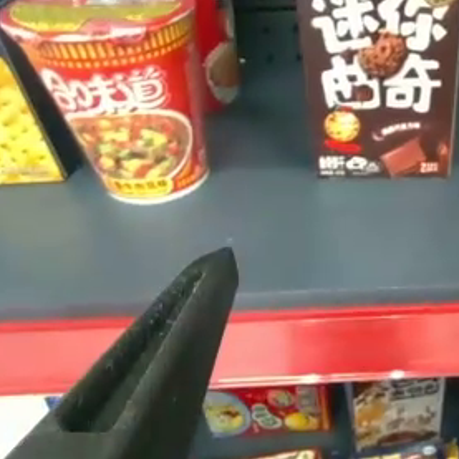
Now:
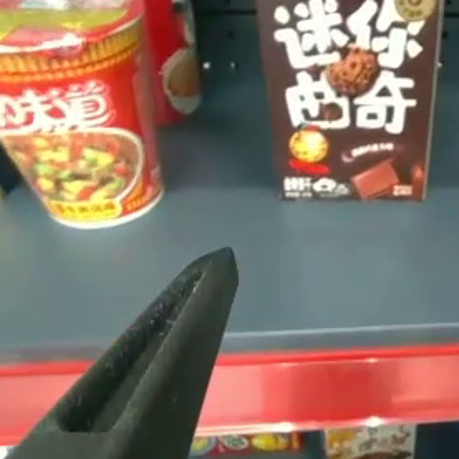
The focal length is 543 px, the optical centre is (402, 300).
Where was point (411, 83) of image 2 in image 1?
[437, 65]
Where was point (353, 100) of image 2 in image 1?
[383, 81]
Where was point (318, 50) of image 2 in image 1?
[352, 35]
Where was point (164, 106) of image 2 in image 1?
[207, 96]
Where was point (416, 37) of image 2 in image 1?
[441, 21]
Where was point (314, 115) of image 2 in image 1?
[347, 96]
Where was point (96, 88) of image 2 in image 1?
[154, 73]
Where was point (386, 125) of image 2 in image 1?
[414, 104]
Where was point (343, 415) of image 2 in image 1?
[368, 367]
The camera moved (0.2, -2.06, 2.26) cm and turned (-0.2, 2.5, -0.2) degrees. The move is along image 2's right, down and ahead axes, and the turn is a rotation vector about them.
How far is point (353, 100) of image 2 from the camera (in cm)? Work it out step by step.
In image 1: (383, 81)
Lens distortion: small
Corrected for the turn = (383, 81) rotated by (0.2, -2.5, 0.2) degrees = (360, 78)
Parallax in y = 78 − 100 = -22 px
Pixels from centre = 78 − 300 = -222 px
Depth = (focal length × move down − pixels from centre × move ahead) ÷ parallax = (543 × (-2.06) − (-222) × 2.26) ÷ (-22) = (-1118.58 − (-501.72)) ÷ (-22) = -616.86 ÷ (-22) = 28.0 cm
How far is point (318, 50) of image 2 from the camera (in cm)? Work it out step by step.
In image 1: (352, 35)
Lens distortion: small
Corrected for the turn = (352, 35) rotated by (0.2, -2.5, 0.2) degrees = (329, 31)
Parallax in y = 31 − 50 = -19 px
Pixels from centre = 31 − 300 = -269 px
Depth = (focal length × move down − pixels from centre × move ahead) ÷ parallax = (543 × (-2.06) − (-269) × 2.26) ÷ (-19) = (-1118.58 − (-607.94)) ÷ (-19) = -510.64 ÷ (-19) = 26.9 cm
